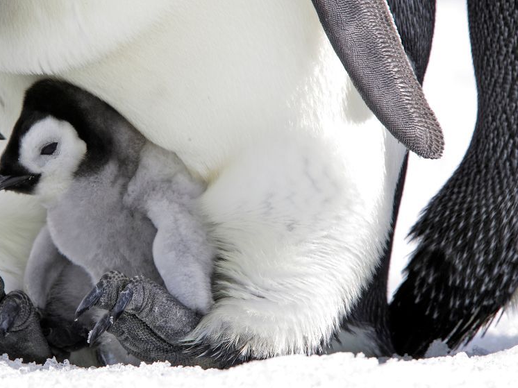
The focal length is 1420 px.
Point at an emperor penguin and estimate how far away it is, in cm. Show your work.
Location: (105, 195)
Edge pixels: (21, 114), (212, 300)
Size in pixels = √((212 − 21)² + (300 − 114)²) = 267 px
Physical size ≈ 20.5 cm
Depth = focal length × physical size ÷ size in pixels = 1420 × 20.5 ÷ 267 = 109.0 cm
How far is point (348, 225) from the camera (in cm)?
104.2
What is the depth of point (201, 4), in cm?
101.9
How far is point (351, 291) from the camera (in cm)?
106.0
